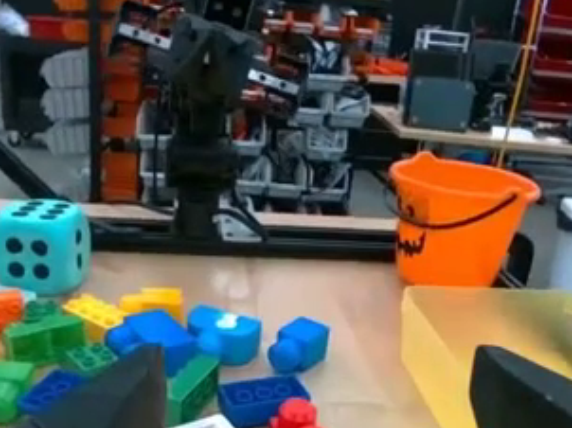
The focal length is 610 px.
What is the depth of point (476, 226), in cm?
64.1
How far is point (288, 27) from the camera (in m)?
2.12
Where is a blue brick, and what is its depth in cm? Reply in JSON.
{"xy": [249, 398], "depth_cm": 45.0}
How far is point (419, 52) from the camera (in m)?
2.27
